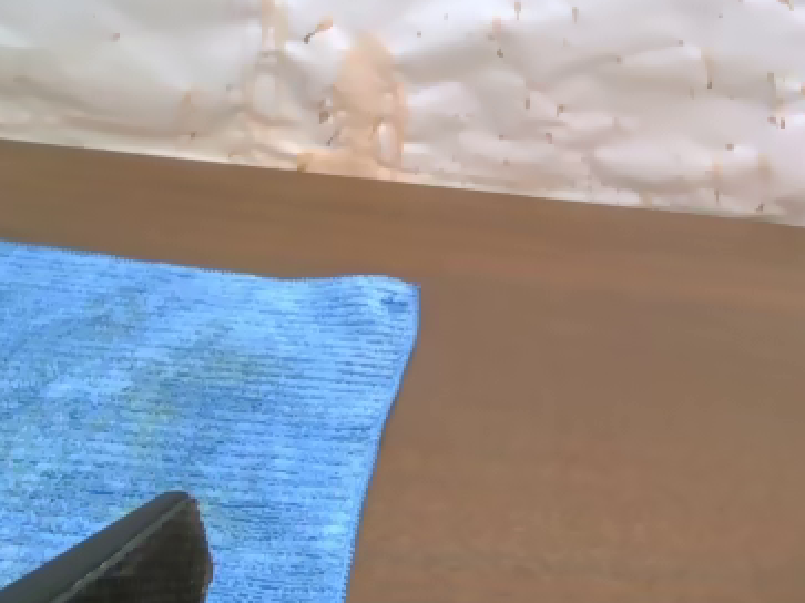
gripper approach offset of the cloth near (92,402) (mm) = 195
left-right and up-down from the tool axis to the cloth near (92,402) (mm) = left: 206 and down: 135
